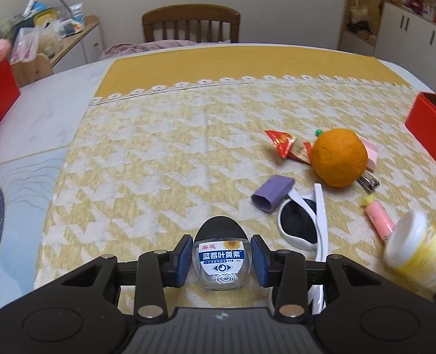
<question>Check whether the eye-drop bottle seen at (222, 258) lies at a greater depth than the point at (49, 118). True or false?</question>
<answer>False.</answer>
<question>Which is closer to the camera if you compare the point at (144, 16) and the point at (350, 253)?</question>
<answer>The point at (350, 253).</answer>
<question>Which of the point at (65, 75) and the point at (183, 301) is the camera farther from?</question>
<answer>The point at (65, 75).</answer>
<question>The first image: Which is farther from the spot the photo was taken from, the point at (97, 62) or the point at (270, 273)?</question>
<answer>The point at (97, 62).</answer>
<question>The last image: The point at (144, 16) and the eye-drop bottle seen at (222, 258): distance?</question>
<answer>Approximately 1.110 m.</answer>
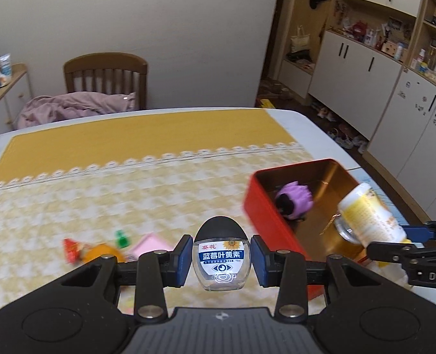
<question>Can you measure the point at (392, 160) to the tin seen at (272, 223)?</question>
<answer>Approximately 1.993 m.</answer>
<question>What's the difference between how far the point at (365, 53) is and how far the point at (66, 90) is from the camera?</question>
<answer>Approximately 0.715 m.</answer>
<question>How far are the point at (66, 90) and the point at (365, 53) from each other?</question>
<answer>Approximately 2.305 m.</answer>
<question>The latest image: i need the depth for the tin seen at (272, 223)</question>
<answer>Approximately 0.290 m.</answer>
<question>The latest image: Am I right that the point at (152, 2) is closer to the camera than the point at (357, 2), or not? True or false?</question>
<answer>True.</answer>
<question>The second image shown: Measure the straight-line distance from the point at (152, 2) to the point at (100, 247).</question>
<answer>Approximately 1.093 m.</answer>
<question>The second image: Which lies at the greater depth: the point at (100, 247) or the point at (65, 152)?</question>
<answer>The point at (65, 152).</answer>
